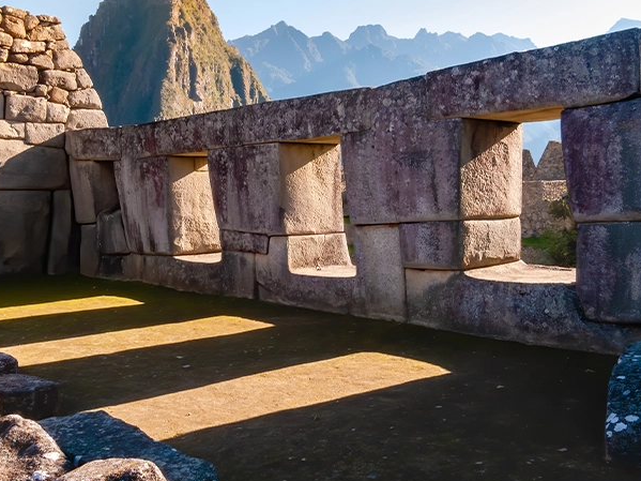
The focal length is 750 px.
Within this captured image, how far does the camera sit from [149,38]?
72382mm

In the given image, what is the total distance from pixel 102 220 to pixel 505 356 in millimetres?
6030

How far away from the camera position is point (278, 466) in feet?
10.2

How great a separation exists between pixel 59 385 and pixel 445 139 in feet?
10.2

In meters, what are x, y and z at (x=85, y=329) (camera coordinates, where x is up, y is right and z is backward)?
(-0.74, -1.97, -6.21)

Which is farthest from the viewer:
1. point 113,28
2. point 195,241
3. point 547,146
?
point 113,28

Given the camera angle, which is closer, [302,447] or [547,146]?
[302,447]

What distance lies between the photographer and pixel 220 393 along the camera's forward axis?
423cm

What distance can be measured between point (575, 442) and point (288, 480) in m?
1.24

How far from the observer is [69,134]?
9490mm

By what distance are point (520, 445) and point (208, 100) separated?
70908 mm

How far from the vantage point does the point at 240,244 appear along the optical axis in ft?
24.3

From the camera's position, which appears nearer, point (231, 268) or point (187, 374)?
point (187, 374)

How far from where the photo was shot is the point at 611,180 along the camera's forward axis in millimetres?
4607

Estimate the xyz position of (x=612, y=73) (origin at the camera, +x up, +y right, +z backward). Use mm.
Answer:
(1008, 1762, -4509)

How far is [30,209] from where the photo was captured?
30.5 ft

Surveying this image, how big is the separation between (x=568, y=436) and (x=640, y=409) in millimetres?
381

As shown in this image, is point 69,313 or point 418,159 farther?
point 69,313

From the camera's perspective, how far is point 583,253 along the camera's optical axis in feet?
15.6

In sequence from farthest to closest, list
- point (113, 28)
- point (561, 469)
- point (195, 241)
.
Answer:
1. point (113, 28)
2. point (195, 241)
3. point (561, 469)

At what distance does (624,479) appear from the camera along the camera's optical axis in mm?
2832

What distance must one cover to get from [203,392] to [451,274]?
2168mm

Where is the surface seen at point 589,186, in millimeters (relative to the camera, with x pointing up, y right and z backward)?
(338, 1693, -4724)
